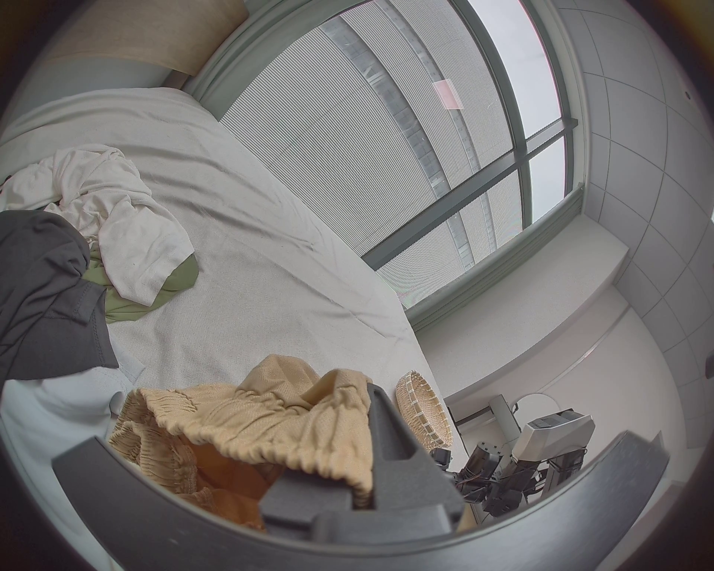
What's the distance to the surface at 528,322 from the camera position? Approximately 1.470 meters.
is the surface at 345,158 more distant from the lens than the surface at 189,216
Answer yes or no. Yes.
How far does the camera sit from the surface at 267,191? Approximately 0.661 meters.
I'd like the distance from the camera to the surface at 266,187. Approximately 0.668 meters.
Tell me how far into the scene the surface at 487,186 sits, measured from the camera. Approximately 1.169 meters.
